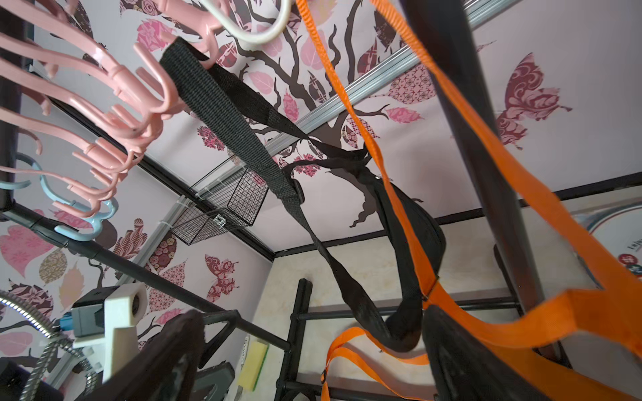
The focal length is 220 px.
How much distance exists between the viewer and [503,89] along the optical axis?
42.8cm

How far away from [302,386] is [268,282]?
0.435 meters

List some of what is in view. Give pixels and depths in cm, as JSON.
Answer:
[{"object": "sponge", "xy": [255, 365], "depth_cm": 70.8}]

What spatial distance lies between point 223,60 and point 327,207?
1.584 ft

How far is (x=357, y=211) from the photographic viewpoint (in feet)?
2.420

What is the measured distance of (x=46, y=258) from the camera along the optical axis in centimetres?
57.2

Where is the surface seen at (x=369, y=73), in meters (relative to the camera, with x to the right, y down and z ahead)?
(0.111, -0.221, 0.444)

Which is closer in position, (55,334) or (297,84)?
(55,334)

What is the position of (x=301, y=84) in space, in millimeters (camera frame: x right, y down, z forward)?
(-26, -224, 497)

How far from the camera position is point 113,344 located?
0.211m

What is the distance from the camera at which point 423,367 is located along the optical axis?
17.87 inches

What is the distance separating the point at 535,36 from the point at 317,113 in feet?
1.288

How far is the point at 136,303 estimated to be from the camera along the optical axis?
227mm

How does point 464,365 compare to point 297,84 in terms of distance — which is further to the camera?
point 297,84

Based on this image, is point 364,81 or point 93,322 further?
point 364,81

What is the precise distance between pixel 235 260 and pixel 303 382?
50.1 centimetres

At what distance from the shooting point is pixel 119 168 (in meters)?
0.230

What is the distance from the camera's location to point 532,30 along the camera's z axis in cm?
36.3
